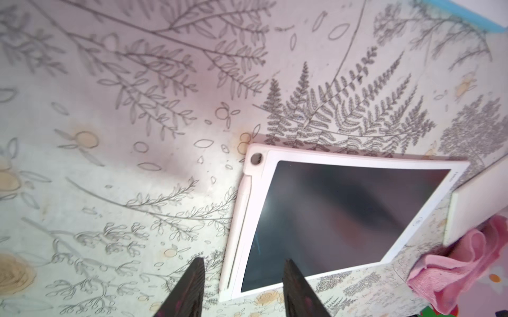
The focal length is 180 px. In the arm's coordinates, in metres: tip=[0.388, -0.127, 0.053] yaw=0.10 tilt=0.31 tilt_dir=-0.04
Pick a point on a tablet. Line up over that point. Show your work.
Tablet: pixel (329, 210)
Where the gripper would land: (230, 207)
Gap right in the picture ≈ 0.088 m
Gap up in the picture ≈ -0.023 m
Picture right, in the arm's axes = (cos(yaw), sin(yaw)) = (cos(0.10), sin(0.10)) = (0.995, 0.100)
Picture up, in the arm's axes = (-sin(yaw), cos(yaw)) = (-0.100, 0.995)
Move = gap right · picture right + gap up · picture up = 0.088 · (0.995, 0.100) + (-0.023) · (-0.100, 0.995) = (0.090, -0.014) m
New position = tip + move = (0.388, -0.127) + (0.090, -0.014) = (0.478, -0.141) m
Length of the move = √(0.090² + (-0.014)²) = 0.091 m
Lined up to begin with (within 0.02 m)? 0.091 ≥ 0.02, so no
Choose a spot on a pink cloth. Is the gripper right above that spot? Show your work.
Pink cloth: pixel (441, 276)
Where the gripper would land: (230, 207)
Gap right in the picture ≈ 0.350 m
Gap up in the picture ≈ -0.214 m
Picture right, in the arm's axes = (cos(yaw), sin(yaw)) = (cos(0.10), sin(0.10)) = (0.995, 0.100)
Picture up, in the arm's axes = (-sin(yaw), cos(yaw)) = (-0.100, 0.995)
Move = gap right · picture right + gap up · picture up = 0.350 · (0.995, 0.100) + (-0.214) · (-0.100, 0.995) = (0.370, -0.178) m
New position = tip + move = (0.388, -0.127) + (0.370, -0.178) = (0.758, -0.305) m
Length of the move = √(0.370² + (-0.178)²) = 0.411 m
Lined up (within 0.02 m)? 0.411 ≥ 0.02, so no
